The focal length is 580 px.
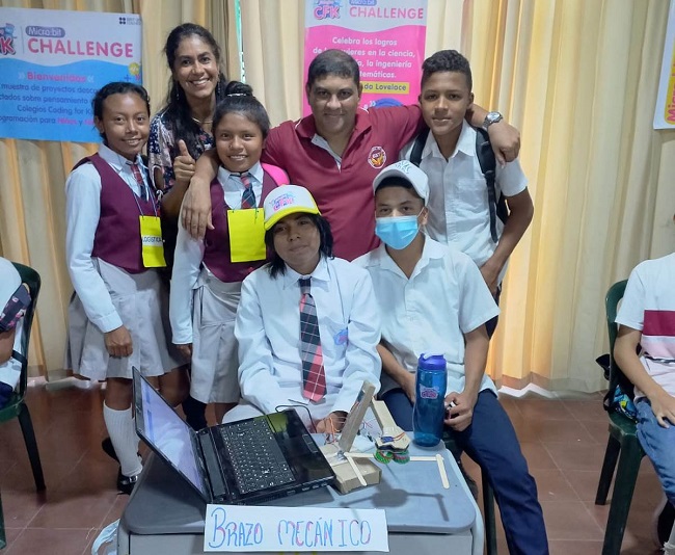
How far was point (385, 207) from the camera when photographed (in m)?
1.76

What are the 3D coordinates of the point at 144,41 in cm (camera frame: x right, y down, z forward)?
(-95, -116, 284)

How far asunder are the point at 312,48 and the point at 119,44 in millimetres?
952

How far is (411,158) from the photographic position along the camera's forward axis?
81.7 inches

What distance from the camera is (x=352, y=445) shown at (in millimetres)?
1271

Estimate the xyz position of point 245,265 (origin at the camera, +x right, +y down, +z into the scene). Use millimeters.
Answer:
(-306, -40, 1921)

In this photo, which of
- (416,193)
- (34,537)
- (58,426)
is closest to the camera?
(416,193)

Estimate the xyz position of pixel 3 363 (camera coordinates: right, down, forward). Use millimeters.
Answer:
(-1158, 297, 2004)

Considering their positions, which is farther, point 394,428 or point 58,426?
point 58,426

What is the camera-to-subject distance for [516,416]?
121 inches

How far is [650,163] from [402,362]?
6.78 ft

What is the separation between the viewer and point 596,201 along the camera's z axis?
308 cm

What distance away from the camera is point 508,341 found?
3.29 metres

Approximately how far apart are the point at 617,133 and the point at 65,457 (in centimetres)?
312

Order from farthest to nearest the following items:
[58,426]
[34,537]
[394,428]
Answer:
[58,426], [34,537], [394,428]

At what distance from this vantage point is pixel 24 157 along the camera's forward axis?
3.03 meters

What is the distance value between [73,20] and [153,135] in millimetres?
1168

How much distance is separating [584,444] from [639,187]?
1.37m

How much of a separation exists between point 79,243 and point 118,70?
1.29 metres

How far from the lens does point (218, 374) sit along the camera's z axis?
199 cm

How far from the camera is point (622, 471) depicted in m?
1.85

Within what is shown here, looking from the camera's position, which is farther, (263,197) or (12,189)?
(12,189)

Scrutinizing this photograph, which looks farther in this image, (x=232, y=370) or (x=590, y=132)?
(x=590, y=132)
